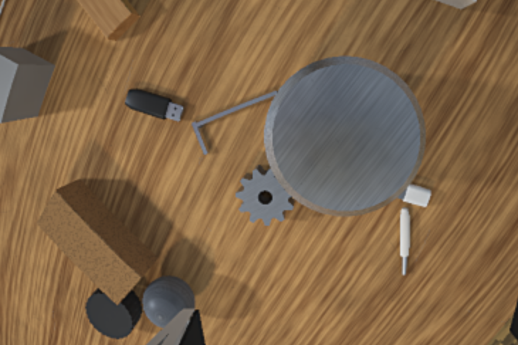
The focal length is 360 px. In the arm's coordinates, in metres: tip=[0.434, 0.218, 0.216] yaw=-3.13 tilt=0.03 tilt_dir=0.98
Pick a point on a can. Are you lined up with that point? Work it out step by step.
Can: at (345, 135)
Spot straight below the gripper: (332, 185)
Gap right in the image ≈ -0.001 m
Gap up in the image ≈ 0.050 m
Image right, in the arm's axes = (cos(yaw), sin(yaw)) = (cos(-3.13), sin(-3.13)) = (-1.000, -0.012)
Image up, in the arm's axes = (-sin(yaw), cos(yaw)) = (0.012, -1.000)
Move = gap right × image right + gap up × image up = -0.001 × (-1.000, -0.012) + 0.050 × (0.012, -1.000) = (0.002, -0.050) m
Goal = tip + move = (0.434, 0.218) + (0.002, -0.050) = (0.436, 0.168) m
Distance to move = √(0.002² + (-0.050)²) = 0.050 m
Lined up (within 0.02 m)? 0.050 ≥ 0.02, so no
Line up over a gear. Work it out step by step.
Gear: at (261, 202)
Spot straight below the gripper: (332, 185)
Gap right in the image ≈ -0.052 m
Gap up in the image ≈ -0.007 m
Image right, in the arm's axes = (cos(yaw), sin(yaw)) = (cos(-3.13), sin(-3.13)) = (-1.000, -0.012)
Image up, in the arm's axes = (-sin(yaw), cos(yaw)) = (0.012, -1.000)
Move = gap right × image right + gap up × image up = -0.052 × (-1.000, -0.012) + (-0.007) × (0.012, -1.000) = (0.052, 0.008) m
Goal = tip + move = (0.434, 0.218) + (0.052, 0.008) = (0.486, 0.226) m
Distance to move = √(0.052² + 0.008²) = 0.053 m
Already lined up (within 0.02 m)? 0.053 ≥ 0.02, so no
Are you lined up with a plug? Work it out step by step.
Plug: at (416, 195)
Spot straight below the gripper: (332, 185)
Gap right in the image ≈ 0.064 m
Gap up in the image ≈ -0.006 m
Image right, in the arm's axes = (cos(yaw), sin(yaw)) = (cos(-3.13), sin(-3.13)) = (-1.000, -0.012)
Image up, in the arm's axes = (-sin(yaw), cos(yaw)) = (0.012, -1.000)
Move = gap right × image right + gap up × image up = 0.064 × (-1.000, -0.012) + (-0.006) × (0.012, -1.000) = (-0.064, 0.005) m
Goal = tip + move = (0.434, 0.218) + (-0.064, 0.005) = (0.370, 0.223) m
Distance to move = √((-0.064)² + 0.005²) = 0.064 m
Lined up (within 0.02 m)? 0.064 ≥ 0.02, so no
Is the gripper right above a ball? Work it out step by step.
Ball: at (166, 300)
Spot straight below the gripper: (332, 185)
Gap right in the image ≈ -0.130 m
Gap up in the image ≈ -0.076 m
Image right, in the arm's axes = (cos(yaw), sin(yaw)) = (cos(-3.13), sin(-3.13)) = (-1.000, -0.012)
Image up, in the arm's axes = (-sin(yaw), cos(yaw)) = (0.012, -1.000)
Move = gap right × image right + gap up × image up = -0.130 × (-1.000, -0.012) + (-0.076) × (0.012, -1.000) = (0.129, 0.078) m
Goal = tip + move = (0.434, 0.218) + (0.129, 0.078) = (0.563, 0.296) m
Distance to move = √(0.129² + 0.078²) = 0.151 m
Lined up (within 0.02 m)? 0.151 ≥ 0.02, so no
